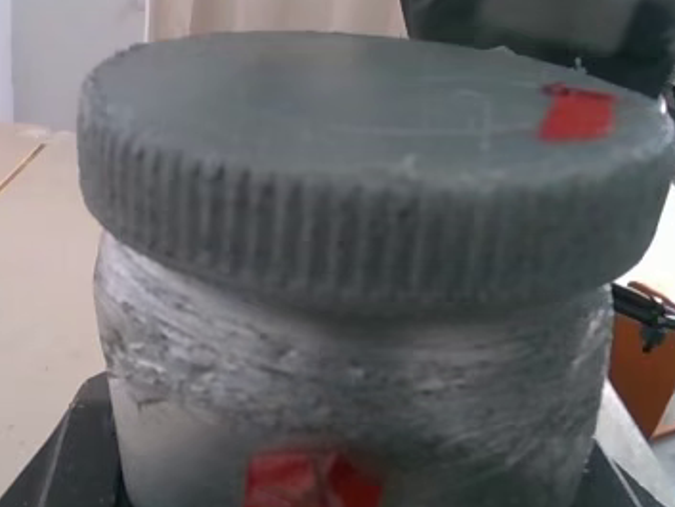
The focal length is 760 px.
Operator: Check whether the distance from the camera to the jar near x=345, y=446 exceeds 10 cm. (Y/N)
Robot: N
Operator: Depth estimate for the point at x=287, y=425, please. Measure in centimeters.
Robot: 5.4 cm
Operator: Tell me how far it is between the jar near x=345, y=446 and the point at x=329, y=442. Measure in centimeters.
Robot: 0.1 cm
